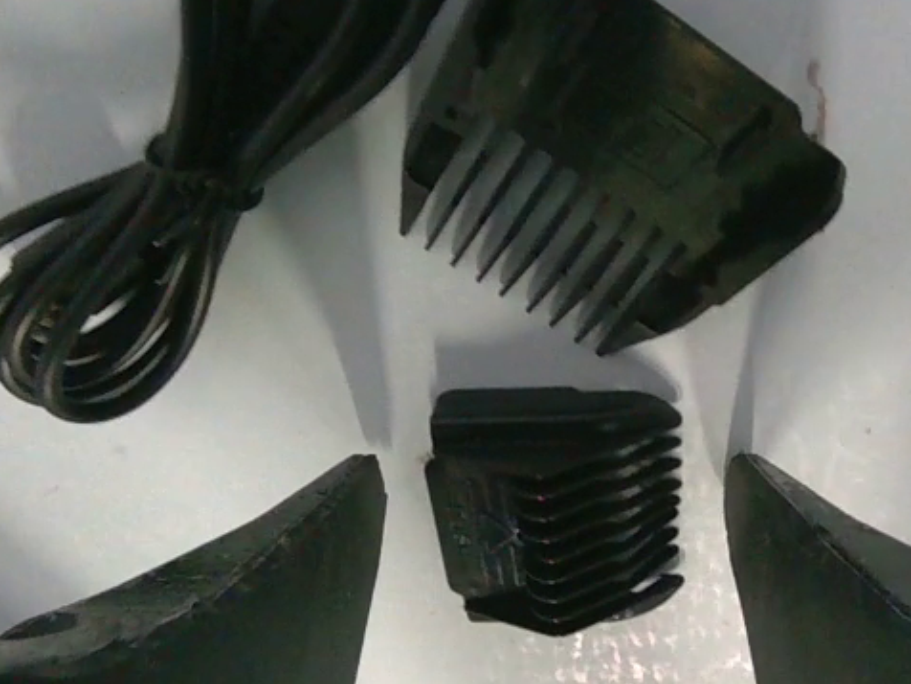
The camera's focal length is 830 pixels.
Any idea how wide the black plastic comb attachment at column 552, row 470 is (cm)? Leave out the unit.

4

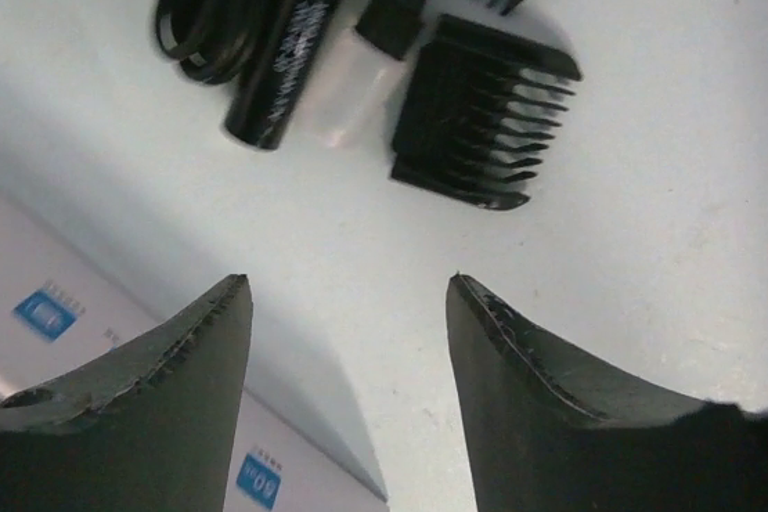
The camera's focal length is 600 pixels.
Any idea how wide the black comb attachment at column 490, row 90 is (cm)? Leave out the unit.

4

